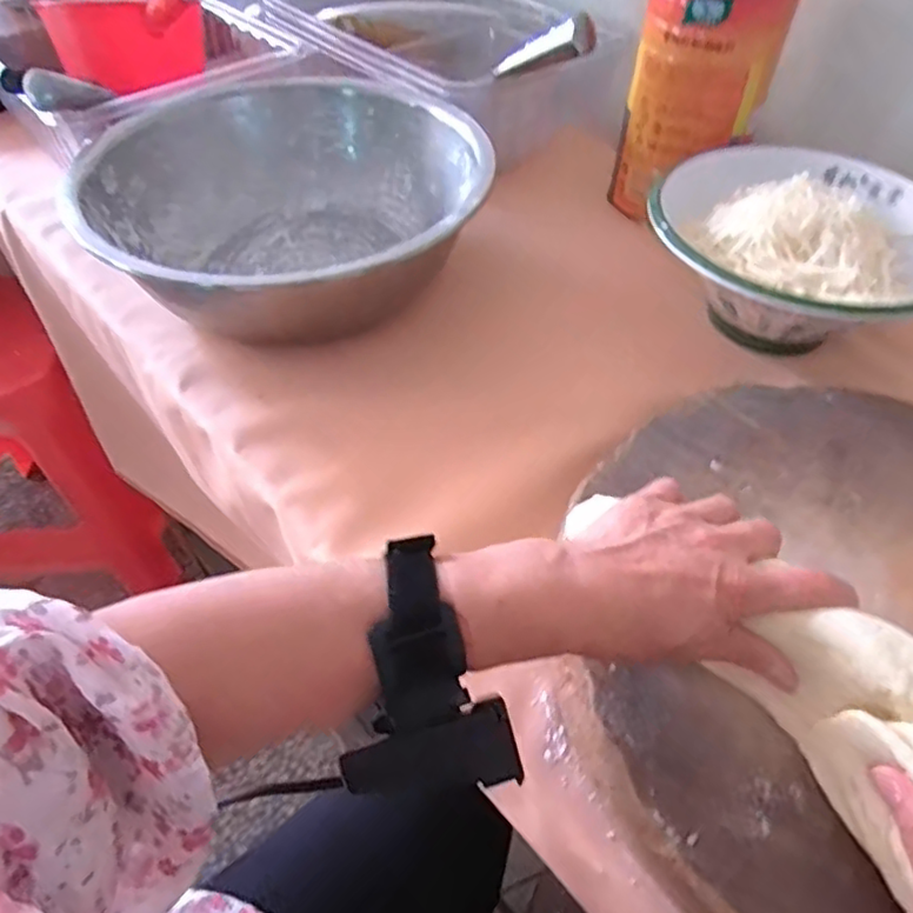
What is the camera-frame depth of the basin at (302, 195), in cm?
58.9
